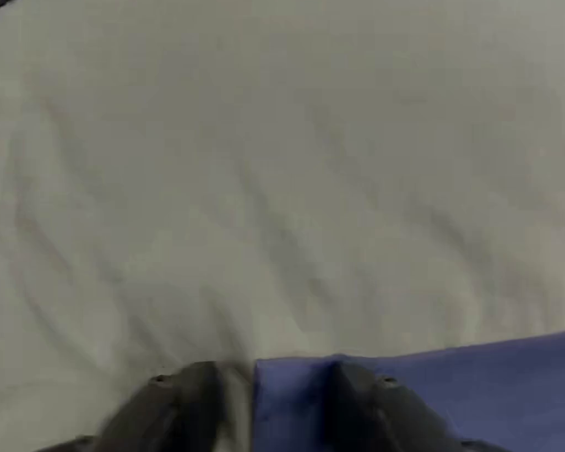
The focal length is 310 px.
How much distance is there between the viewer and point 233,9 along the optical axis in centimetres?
24.9

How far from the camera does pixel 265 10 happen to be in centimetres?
24.8

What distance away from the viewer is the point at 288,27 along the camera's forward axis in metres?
0.24

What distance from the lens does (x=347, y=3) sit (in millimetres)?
248
